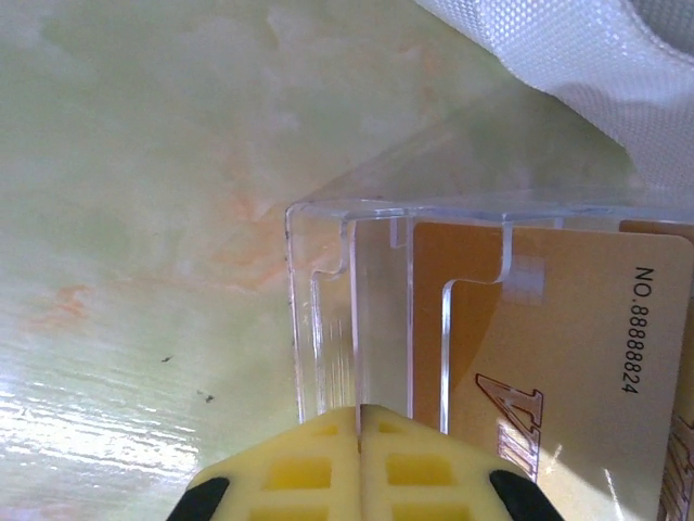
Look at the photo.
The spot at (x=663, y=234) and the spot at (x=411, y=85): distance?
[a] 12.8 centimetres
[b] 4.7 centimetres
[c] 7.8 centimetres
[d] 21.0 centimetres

[c] 7.8 centimetres

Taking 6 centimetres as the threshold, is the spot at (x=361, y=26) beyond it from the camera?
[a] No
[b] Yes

[b] Yes

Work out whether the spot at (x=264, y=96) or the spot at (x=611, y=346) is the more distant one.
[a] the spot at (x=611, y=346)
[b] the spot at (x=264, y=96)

[b] the spot at (x=264, y=96)

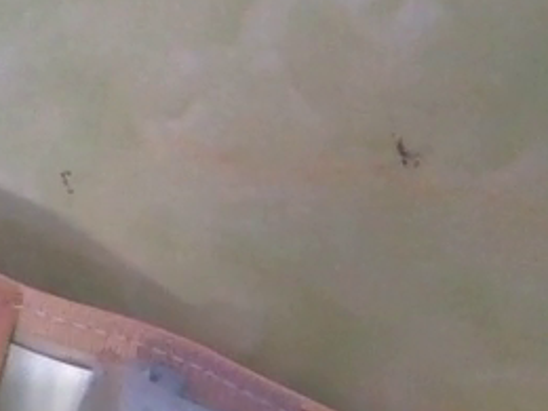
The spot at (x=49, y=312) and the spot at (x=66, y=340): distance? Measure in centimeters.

0.5 centimetres

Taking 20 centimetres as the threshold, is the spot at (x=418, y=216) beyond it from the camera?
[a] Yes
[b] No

[b] No

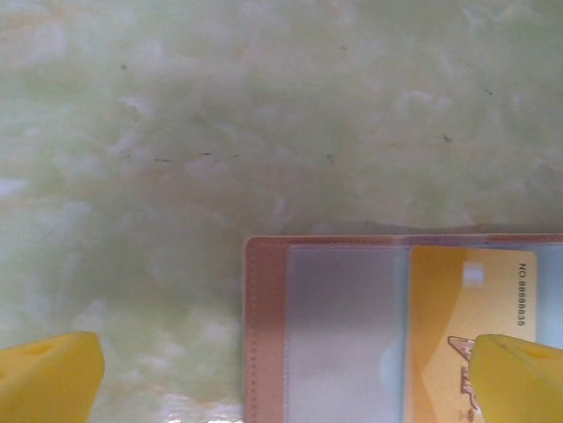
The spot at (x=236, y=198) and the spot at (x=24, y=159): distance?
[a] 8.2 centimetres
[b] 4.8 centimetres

[a] 8.2 centimetres

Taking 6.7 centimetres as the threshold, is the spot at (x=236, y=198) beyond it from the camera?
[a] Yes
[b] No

[a] Yes

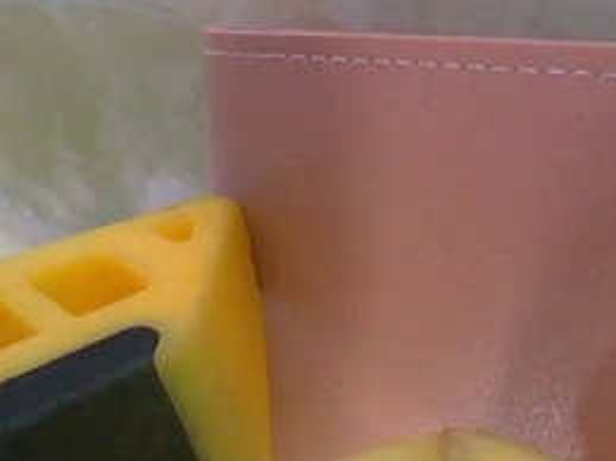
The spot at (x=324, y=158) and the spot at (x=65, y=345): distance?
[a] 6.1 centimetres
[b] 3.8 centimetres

[b] 3.8 centimetres

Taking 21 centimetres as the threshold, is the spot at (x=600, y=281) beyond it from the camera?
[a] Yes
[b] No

[b] No

